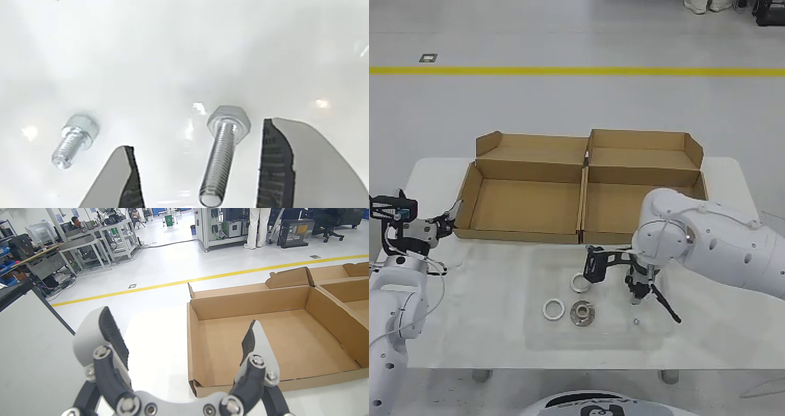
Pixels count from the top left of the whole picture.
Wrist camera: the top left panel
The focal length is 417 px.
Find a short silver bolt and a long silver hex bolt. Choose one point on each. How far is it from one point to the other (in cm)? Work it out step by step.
Short silver bolt: pixel (73, 140), depth ~ 15.7 cm
Long silver hex bolt: pixel (218, 157), depth ~ 13.9 cm
Offset across the image ~ 5.6 cm
Depth offset = 15.7 - 13.9 = 1.8 cm
Total distance = sqrt(offset across the image**2 + depth offset**2) = sqrt(5.6**2 + 1.8**2) = 5.9 cm
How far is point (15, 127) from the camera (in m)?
0.168
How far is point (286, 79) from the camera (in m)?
0.139
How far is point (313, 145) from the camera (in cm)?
11.0
